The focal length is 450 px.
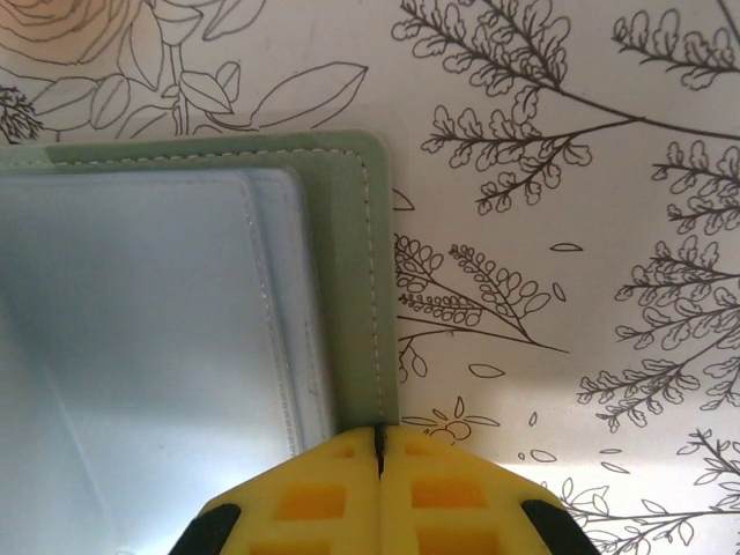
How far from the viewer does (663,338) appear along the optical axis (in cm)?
7.7

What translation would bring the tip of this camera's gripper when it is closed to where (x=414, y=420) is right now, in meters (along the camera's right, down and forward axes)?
(0.007, -0.006, -0.001)

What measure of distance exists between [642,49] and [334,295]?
0.059 metres

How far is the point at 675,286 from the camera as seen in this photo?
2.88 inches

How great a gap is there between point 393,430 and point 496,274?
36 mm

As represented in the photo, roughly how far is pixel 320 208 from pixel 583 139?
0.138 ft

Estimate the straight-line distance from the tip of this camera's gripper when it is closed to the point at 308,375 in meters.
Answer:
0.023

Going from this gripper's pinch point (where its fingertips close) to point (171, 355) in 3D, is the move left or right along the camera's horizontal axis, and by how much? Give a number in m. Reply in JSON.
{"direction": "left", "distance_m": 0.041}

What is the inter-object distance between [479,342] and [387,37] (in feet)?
0.174

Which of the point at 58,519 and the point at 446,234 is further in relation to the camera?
the point at 58,519

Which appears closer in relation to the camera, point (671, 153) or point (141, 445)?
point (671, 153)

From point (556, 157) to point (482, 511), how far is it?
52 mm

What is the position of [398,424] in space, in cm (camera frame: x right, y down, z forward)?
(0.5, 3.0, 9.1)

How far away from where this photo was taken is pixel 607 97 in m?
0.064

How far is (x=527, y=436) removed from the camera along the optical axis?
0.294ft

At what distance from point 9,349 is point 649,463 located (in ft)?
0.428

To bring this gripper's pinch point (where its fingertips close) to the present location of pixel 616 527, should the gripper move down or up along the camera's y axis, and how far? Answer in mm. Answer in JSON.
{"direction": "down", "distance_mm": 18}

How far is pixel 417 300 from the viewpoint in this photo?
0.267ft

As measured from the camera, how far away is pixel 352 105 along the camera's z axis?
70 millimetres

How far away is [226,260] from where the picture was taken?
0.079 m

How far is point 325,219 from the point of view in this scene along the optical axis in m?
0.076

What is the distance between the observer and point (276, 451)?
9.5 cm

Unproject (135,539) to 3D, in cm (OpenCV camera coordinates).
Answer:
(-6.2, 6.9, 11.7)

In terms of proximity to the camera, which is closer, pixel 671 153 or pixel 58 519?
pixel 671 153

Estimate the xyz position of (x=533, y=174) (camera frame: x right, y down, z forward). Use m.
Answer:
(0.025, -0.016, 0.070)
